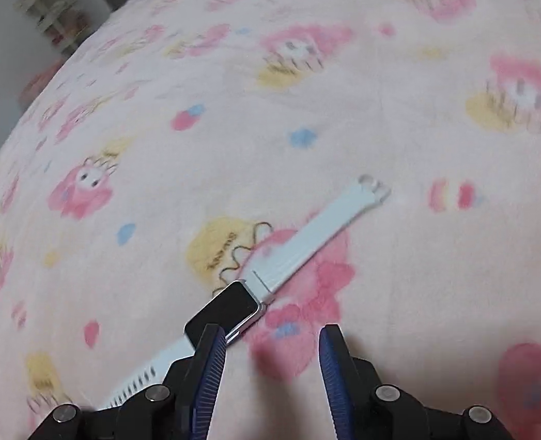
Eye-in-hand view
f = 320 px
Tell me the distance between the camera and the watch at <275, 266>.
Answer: 158 millimeters
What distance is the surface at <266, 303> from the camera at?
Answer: 149 millimeters
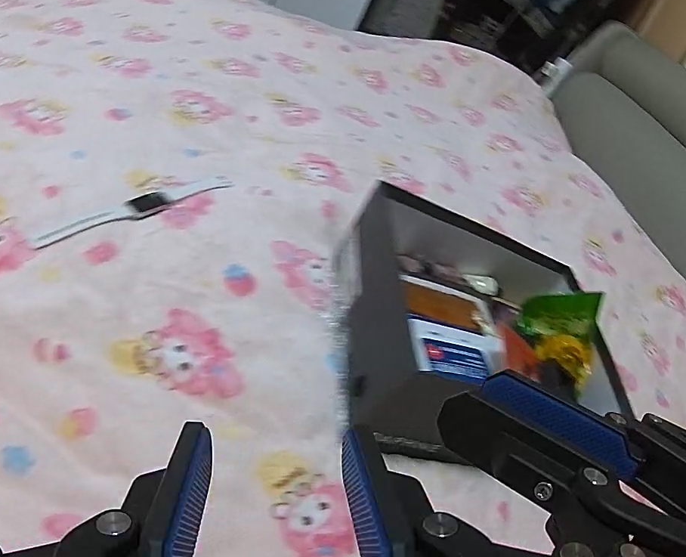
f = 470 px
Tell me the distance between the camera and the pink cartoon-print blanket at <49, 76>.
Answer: 510 millimeters
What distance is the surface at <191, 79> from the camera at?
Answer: 656 millimeters
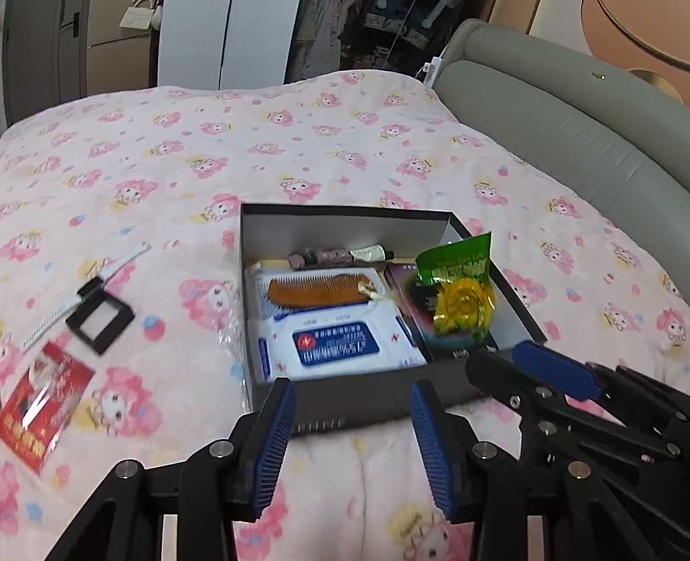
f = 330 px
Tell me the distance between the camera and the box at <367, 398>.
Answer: 263 millimeters
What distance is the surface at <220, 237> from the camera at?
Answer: 451 millimeters
